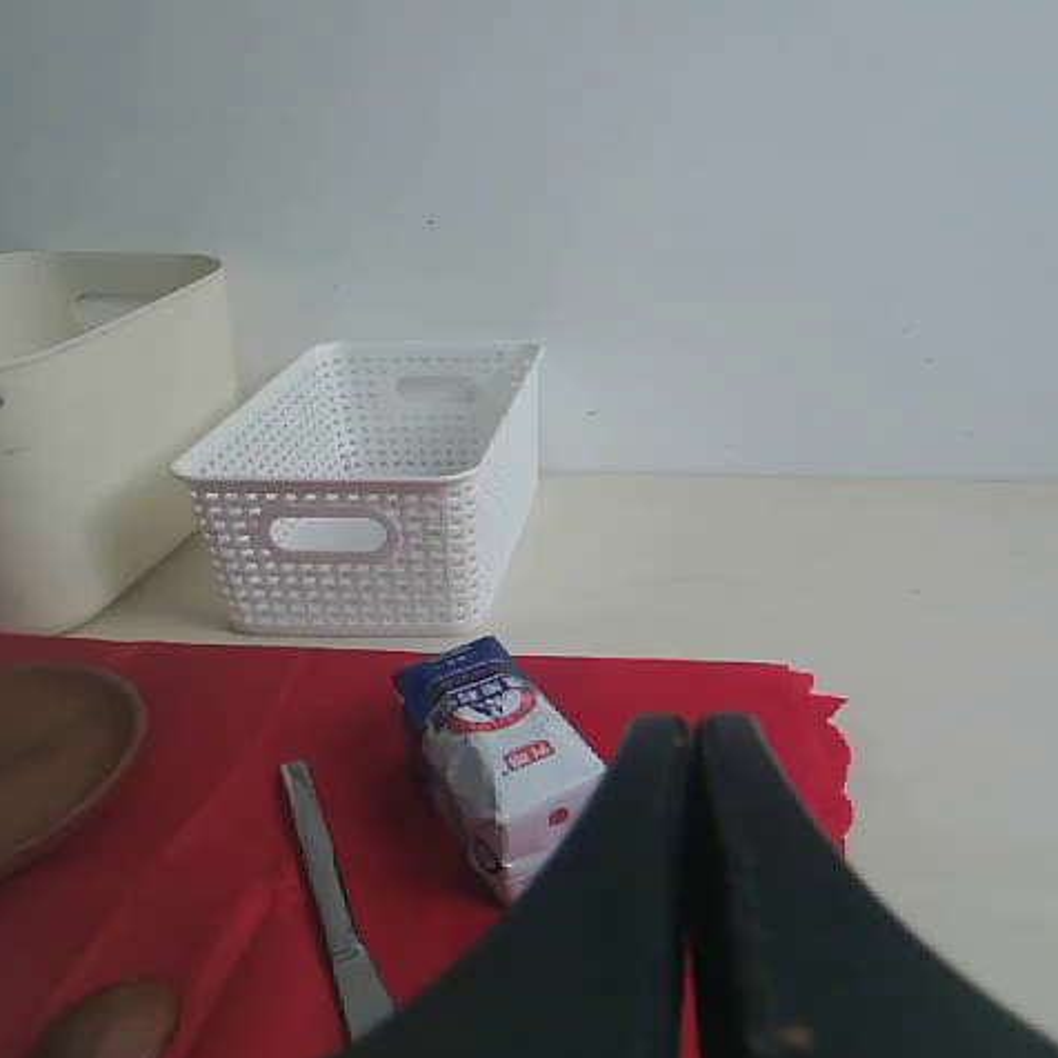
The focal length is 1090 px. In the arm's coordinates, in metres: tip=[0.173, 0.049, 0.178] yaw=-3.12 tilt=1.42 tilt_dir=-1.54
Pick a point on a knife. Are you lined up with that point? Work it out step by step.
Knife: at (365, 999)
Where the gripper would land if lowered vertically: below the image
Gap right in the image ≈ -0.104 m
Gap up in the image ≈ 0.133 m
Image right, in the arm's axes = (cos(yaw), sin(yaw)) = (cos(-3.12), sin(-3.12)) = (-1.000, -0.022)
Image up, in the arm's axes = (-sin(yaw), cos(yaw)) = (0.022, -1.000)
Move = gap right × image right + gap up × image up = -0.104 × (-1.000, -0.022) + 0.133 × (0.022, -1.000) = (0.107, -0.131) m
Goal = tip + move = (0.173, 0.049) + (0.107, -0.131) = (0.280, -0.082) m
Length of the move = √(0.107² + (-0.131)²) = 0.169 m
Lined up (within 0.02 m)? 0.169 ≥ 0.02, so no
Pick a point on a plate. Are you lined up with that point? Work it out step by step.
Plate: at (58, 723)
Where the gripper would land if lowered vertically: below the image
Gap right in the image ≈ -0.263 m
Gap up in the image ≈ 0.264 m
Image right, in the arm's axes = (cos(yaw), sin(yaw)) = (cos(-3.12), sin(-3.12)) = (-1.000, -0.022)
Image up, in the arm's axes = (-sin(yaw), cos(yaw)) = (0.022, -1.000)
Move = gap right × image right + gap up × image up = -0.263 × (-1.000, -0.022) + 0.264 × (0.022, -1.000) = (0.269, -0.258) m
Goal = tip + move = (0.173, 0.049) + (0.269, -0.258) = (0.442, -0.209) m
Length of the move = √(0.269² + (-0.258)²) = 0.373 m
Lined up (within 0.02 m)? 0.373 ≥ 0.02, so no
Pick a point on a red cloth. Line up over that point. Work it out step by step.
Red cloth: at (178, 887)
Where the gripper would land if lowered vertically: below the image
Gap right in the image ≈ -0.181 m
Gap up in the image ≈ 0.180 m
Image right, in the arm's axes = (cos(yaw), sin(yaw)) = (cos(-3.12), sin(-3.12)) = (-1.000, -0.022)
Image up, in the arm's axes = (-sin(yaw), cos(yaw)) = (0.022, -1.000)
Move = gap right × image right + gap up × image up = -0.181 × (-1.000, -0.022) + 0.180 × (0.022, -1.000) = (0.185, -0.176) m
Goal = tip + move = (0.173, 0.049) + (0.185, -0.176) = (0.358, -0.127) m
Length of the move = √(0.185² + (-0.176)²) = 0.255 m
Lined up before the move (within 0.02 m)? 0.255 ≥ 0.02, so no
